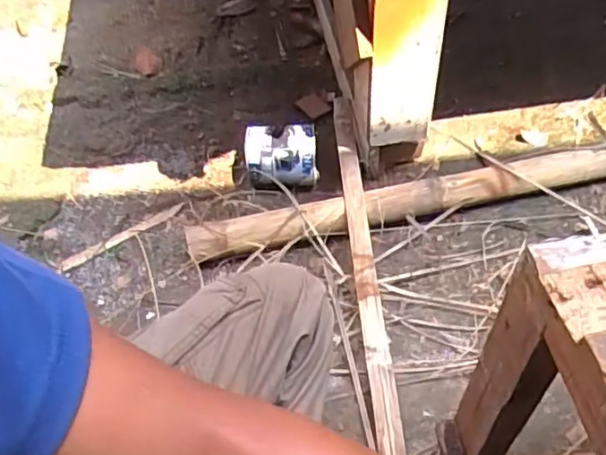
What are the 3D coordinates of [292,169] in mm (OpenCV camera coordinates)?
(-19, -106, 1105)

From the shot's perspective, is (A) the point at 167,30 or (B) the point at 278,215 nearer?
(B) the point at 278,215

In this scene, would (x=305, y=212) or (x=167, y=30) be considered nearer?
(x=305, y=212)

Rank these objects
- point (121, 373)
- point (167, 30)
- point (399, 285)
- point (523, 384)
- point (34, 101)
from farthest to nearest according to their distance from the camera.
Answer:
point (167, 30) > point (34, 101) > point (399, 285) > point (523, 384) > point (121, 373)

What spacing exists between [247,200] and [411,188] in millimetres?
312

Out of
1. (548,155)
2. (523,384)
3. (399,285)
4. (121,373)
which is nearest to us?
(121,373)

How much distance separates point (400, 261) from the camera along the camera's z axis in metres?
1.023

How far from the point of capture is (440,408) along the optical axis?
2.811 feet

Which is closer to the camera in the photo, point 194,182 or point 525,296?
point 525,296

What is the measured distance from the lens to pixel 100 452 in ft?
0.895

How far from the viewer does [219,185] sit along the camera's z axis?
1184 mm

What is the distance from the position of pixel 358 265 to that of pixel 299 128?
311 mm

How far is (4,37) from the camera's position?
1.538m

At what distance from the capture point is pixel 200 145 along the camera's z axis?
1247 millimetres

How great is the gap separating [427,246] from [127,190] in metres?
0.578

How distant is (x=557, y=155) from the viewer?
1.096 metres

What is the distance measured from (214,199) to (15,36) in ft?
2.640

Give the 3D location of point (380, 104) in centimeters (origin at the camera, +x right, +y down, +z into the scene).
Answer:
(12.8, -20.2, 98.8)

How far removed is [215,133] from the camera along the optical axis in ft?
4.128

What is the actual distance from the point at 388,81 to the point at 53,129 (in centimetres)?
74.1

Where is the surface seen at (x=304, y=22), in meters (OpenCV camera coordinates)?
(0.004, -0.483, 1.424)

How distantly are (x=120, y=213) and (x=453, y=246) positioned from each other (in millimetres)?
607

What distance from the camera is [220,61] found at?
1406mm
